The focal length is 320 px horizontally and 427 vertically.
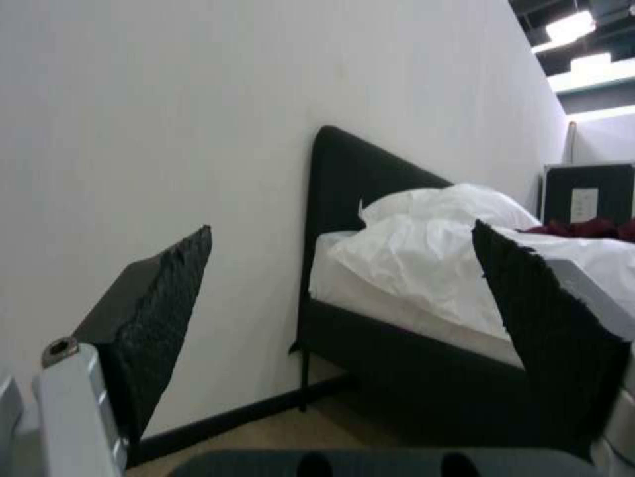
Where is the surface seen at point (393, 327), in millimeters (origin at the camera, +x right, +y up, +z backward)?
(215, -193, -923)

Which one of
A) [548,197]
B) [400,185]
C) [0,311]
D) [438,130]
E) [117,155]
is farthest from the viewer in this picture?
[548,197]

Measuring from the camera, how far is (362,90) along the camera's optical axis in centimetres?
138.0

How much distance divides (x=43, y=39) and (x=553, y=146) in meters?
4.595

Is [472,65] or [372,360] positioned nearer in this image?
[372,360]

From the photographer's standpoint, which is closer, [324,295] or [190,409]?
[190,409]

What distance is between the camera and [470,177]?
2.191 meters

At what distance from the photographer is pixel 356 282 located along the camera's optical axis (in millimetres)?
1009

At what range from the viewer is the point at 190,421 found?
94.4cm

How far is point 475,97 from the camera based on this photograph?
7.089ft

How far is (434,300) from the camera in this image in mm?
828

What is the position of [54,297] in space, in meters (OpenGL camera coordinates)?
(-0.581, -0.099, -0.707)

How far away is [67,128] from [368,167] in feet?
3.284

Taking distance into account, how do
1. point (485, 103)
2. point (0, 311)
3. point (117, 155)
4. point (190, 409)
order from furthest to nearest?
point (485, 103) > point (190, 409) > point (117, 155) > point (0, 311)

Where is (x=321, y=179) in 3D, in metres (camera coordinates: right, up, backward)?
(0.010, 0.162, -1.220)

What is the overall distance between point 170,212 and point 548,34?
617.7 centimetres

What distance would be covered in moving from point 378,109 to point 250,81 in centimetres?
66.3

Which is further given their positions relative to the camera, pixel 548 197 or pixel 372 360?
pixel 548 197

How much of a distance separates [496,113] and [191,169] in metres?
2.367

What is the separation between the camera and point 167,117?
852 millimetres

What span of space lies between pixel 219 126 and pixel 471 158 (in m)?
1.808

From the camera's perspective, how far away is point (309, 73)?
3.870ft

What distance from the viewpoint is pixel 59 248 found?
0.708 meters
